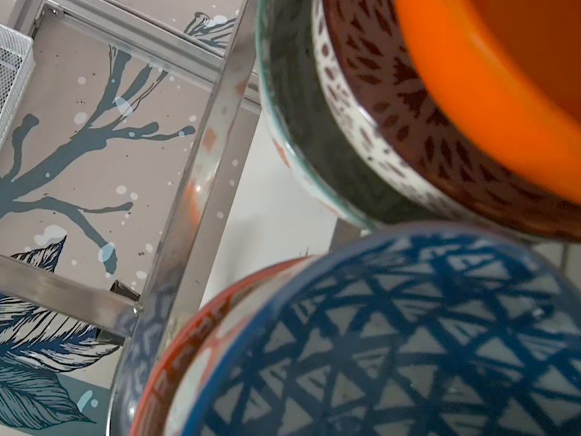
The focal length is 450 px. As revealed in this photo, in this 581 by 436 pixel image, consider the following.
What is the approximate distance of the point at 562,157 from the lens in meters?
0.090

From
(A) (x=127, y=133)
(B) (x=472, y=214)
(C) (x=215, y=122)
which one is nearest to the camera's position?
(B) (x=472, y=214)

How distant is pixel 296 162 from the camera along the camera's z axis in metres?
0.138

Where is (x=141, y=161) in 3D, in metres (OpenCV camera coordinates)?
(-0.218, -0.078, 0.622)

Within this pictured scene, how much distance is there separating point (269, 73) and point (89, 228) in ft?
1.739

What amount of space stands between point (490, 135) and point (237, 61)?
11.6cm

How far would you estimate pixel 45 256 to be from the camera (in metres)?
0.555

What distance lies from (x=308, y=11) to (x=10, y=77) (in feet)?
1.726

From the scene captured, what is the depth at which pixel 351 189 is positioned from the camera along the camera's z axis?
0.451 feet

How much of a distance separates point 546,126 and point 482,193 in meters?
0.031

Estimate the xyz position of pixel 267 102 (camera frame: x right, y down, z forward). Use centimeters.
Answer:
(-0.8, -3.3, 13.7)

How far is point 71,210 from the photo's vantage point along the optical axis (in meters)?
0.573

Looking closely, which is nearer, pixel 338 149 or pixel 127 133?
pixel 338 149

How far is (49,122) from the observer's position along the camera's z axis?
0.563 meters

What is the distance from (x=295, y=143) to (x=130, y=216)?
0.530 meters

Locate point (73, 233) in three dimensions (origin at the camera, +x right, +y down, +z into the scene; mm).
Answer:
(-304, 22, 574)

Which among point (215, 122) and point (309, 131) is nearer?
point (309, 131)

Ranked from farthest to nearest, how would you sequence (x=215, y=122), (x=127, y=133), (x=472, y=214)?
(x=127, y=133)
(x=215, y=122)
(x=472, y=214)

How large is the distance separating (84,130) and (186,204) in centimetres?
49.4

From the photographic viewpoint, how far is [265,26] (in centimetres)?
13.7

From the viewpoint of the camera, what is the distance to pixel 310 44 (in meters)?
0.135

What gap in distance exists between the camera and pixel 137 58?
2.047 feet

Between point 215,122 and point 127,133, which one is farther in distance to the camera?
point 127,133
